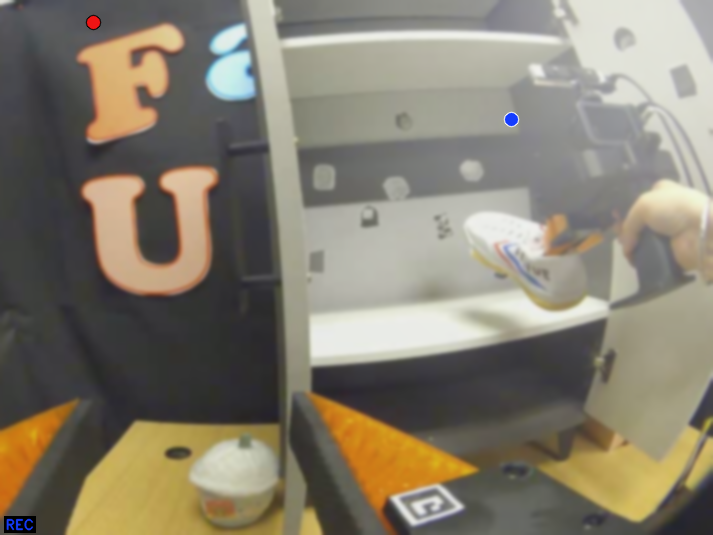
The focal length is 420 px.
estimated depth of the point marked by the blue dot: 82.4 cm
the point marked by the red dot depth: 67.2 cm
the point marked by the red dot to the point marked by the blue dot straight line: 101.3 cm
